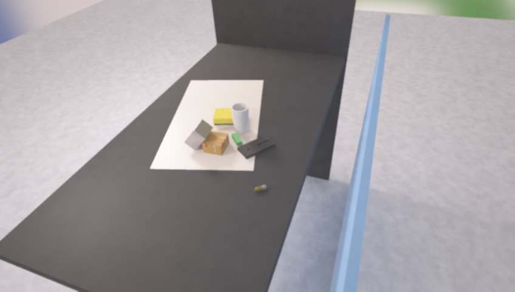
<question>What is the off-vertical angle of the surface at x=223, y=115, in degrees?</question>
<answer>89°</answer>
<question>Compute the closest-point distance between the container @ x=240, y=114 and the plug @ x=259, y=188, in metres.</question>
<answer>0.27 m</answer>
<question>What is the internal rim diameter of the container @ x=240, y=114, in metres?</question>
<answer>0.05 m</answer>
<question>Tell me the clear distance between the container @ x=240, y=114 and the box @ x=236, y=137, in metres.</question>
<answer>0.01 m</answer>
